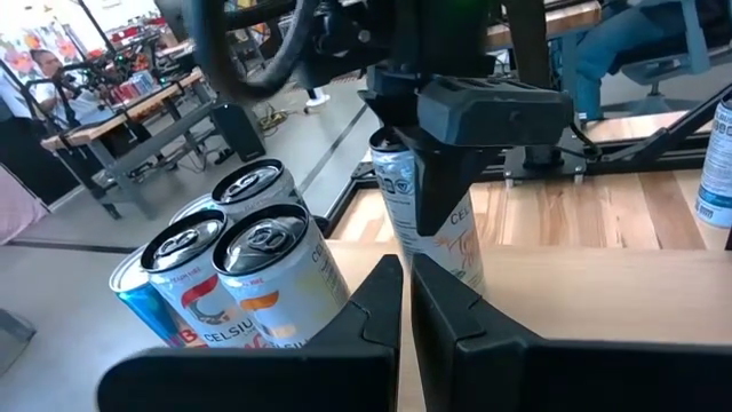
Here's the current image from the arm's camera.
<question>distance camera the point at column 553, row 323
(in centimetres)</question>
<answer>27 centimetres</answer>
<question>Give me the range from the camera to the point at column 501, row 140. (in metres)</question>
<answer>0.14 metres</answer>
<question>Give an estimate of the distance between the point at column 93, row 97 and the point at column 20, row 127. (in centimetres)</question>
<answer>144 centimetres</answer>
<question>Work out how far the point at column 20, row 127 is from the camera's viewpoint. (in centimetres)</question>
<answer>374 centimetres</answer>
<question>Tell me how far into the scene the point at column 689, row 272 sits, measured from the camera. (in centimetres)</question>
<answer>27 centimetres</answer>
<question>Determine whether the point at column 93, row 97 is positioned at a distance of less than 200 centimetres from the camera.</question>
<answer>nope</answer>
